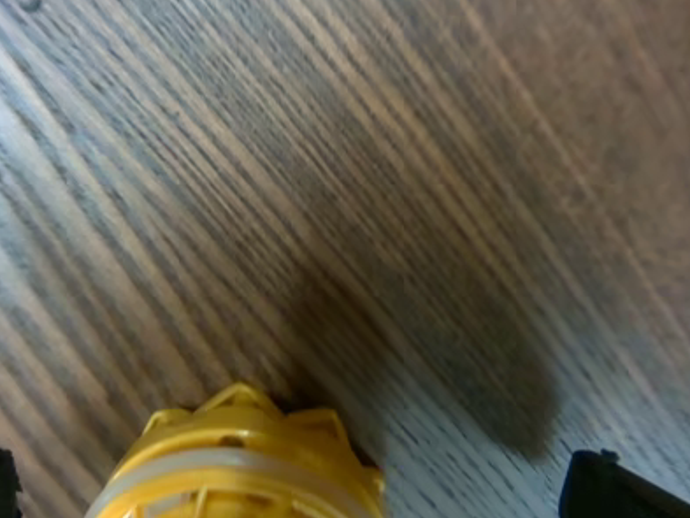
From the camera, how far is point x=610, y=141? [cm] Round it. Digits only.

9

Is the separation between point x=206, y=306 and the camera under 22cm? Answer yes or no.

yes

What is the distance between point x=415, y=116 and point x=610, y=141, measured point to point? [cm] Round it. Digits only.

3

